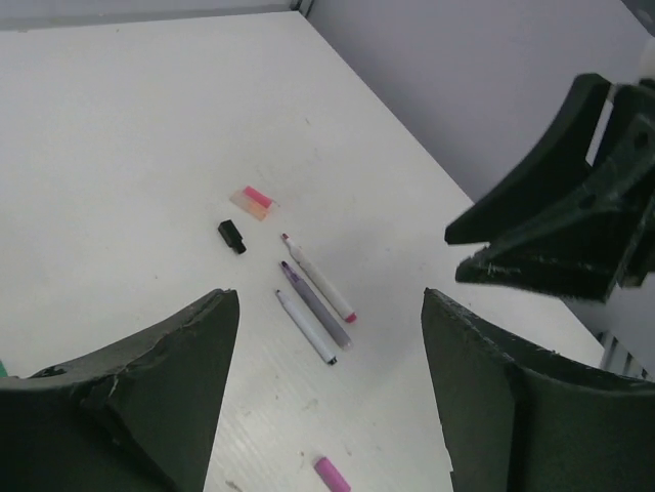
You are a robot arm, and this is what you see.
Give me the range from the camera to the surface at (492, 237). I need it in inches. 10.5 in
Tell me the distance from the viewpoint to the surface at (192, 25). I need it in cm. 52.3 cm
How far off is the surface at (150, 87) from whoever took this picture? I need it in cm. 43.9 cm
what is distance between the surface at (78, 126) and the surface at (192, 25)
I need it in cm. 23.9 cm
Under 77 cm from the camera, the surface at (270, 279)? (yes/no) yes
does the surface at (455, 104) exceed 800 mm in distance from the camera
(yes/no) no
